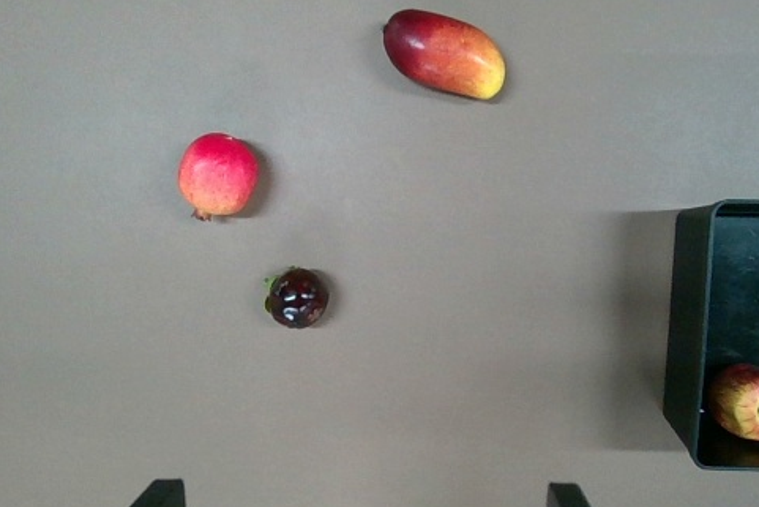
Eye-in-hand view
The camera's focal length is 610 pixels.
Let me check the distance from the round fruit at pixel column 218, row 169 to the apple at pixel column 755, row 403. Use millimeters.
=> 550mm
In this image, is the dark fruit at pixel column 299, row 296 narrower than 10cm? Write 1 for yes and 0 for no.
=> 1
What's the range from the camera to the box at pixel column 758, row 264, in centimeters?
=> 61.8cm
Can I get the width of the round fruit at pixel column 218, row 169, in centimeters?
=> 7.8cm
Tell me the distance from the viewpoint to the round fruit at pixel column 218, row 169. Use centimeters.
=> 57.1cm
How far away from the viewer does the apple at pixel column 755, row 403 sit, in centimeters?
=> 57.2cm
